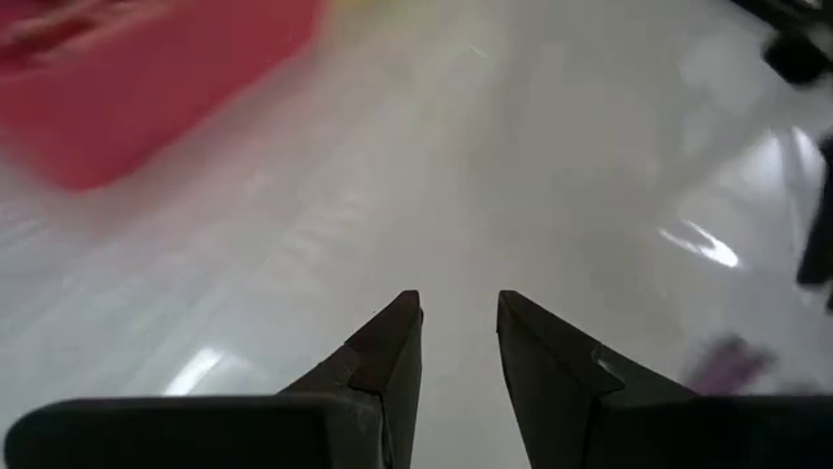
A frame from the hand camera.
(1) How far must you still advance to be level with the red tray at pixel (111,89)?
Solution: 54 mm
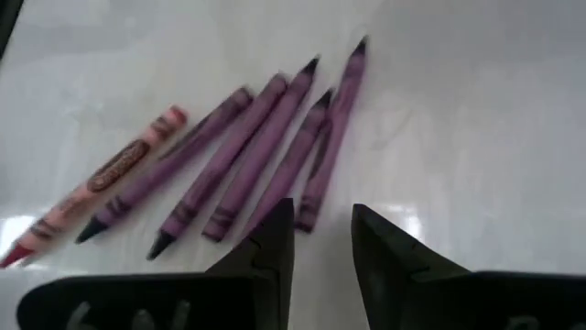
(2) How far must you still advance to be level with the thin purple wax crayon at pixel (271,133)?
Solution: 38 mm
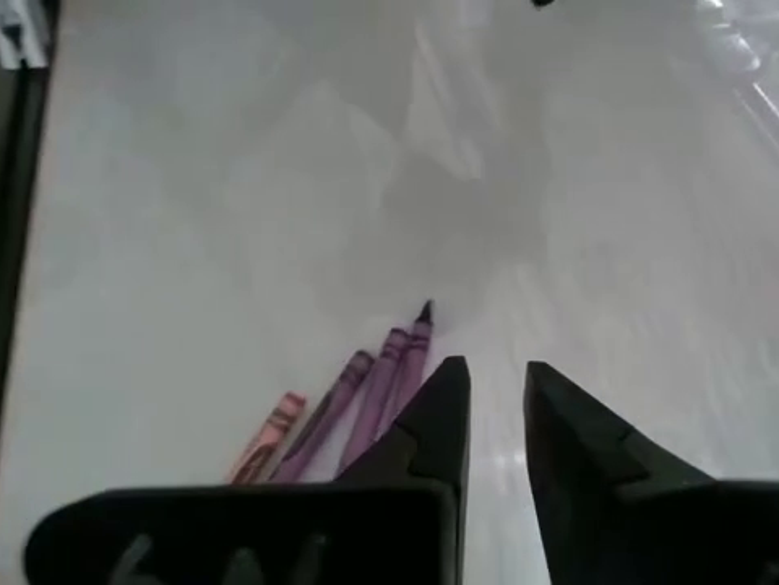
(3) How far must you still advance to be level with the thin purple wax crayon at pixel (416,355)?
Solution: 106 mm
